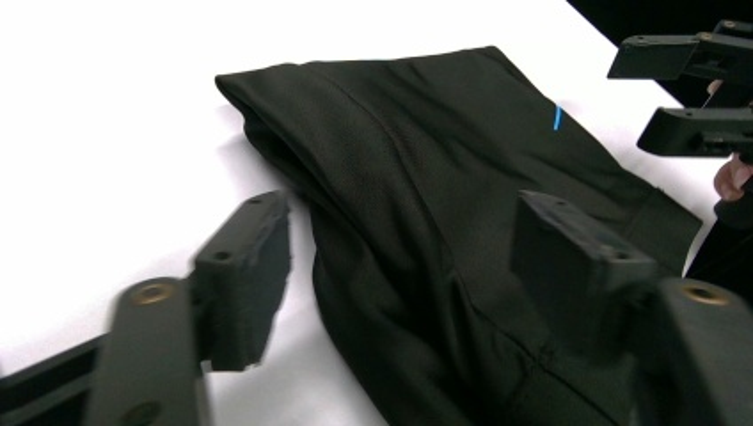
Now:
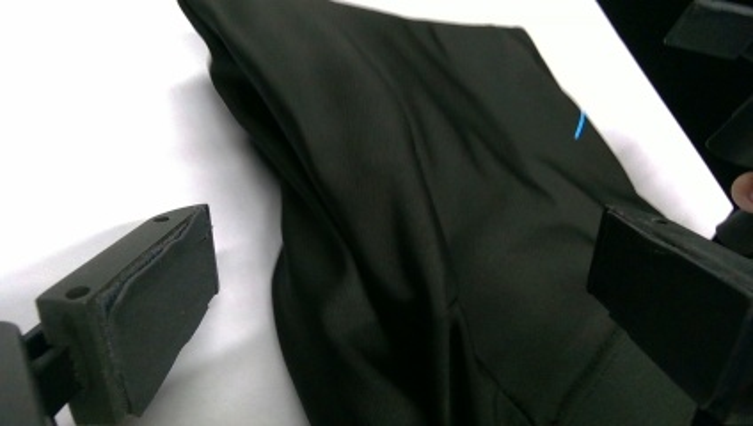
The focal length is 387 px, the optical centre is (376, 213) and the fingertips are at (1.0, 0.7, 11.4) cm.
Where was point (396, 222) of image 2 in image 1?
[393, 212]
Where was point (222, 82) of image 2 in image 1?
[255, 137]
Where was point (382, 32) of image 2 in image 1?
[367, 77]
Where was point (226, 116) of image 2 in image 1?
[262, 162]
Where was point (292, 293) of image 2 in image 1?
[327, 279]
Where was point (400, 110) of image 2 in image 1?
[386, 133]
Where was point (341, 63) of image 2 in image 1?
[338, 107]
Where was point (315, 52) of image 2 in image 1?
[317, 103]
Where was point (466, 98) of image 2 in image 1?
[448, 114]
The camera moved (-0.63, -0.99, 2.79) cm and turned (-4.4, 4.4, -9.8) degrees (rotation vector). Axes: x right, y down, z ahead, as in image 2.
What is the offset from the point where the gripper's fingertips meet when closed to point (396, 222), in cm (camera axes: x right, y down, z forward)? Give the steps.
Same point in image 1: (393, 212)
Lens distortion: small
Without the rotation = (393, 212) rotated by (4.4, -4.4, 9.8) degrees = (366, 183)
Parallax in y = 183 - 222 = -39 px
Pixels from centre = 183 - 213 = -30 px
Depth = (focal length * move down - pixels from centre * move ahead) / parallax = (387 * (-0.99) - (-30) * 2.79) / (-39) = (-383.13 - (-83.7)) / (-39) = -299.43 / (-39) = 7.7 cm
Right of the camera = (x - centre x) * depth / focal length = (396 - 376) * 7.7 / 387 = 0.4 cm
Down from the camera = (y - centre y) * depth / focal length = (222 - 213) * 7.7 / 387 = 0.2 cm
From the fingertips = (right, down, depth) - fingertips = (0.4, 0.2, 7.7) - (1.0, 0.7, 11.4) = (-0.6, -0.5, -3.7) cm
Is that point where the fingertips would close? maybe
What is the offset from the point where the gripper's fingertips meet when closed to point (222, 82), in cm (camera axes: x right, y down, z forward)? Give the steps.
Same point in image 1: (255, 137)
Lens distortion: small
Without the rotation = (255, 137) rotated by (4.4, -4.4, 9.8) degrees = (237, 80)
Parallax in x = 237 - 222 = 15 px
Pixels from centre = 237 - 376 = -139 px
Depth = (focal length * move right - pixels from centre * move ahead) / parallax = (387 * (-0.63) - (-139) * 2.79) / 15 = (-243.81 - (-387.81)) / 15 = 144 / 15 = 9.6 cm
Right of the camera = (x - centre x) * depth / focal length = (222 - 376) * 9.6 / 387 = -3.8 cm
Down from the camera = (y - centre y) * depth / focal length = (82 - 213) * 9.6 / 387 = -3.2 cm
From the fingertips = (right, down, depth) - fingertips = (-3.8, -3.2, 9.6) - (1.0, 0.7, 11.4) = (-4.8, -3.9, -1.8) cm
Is that point where the fingertips would close? no
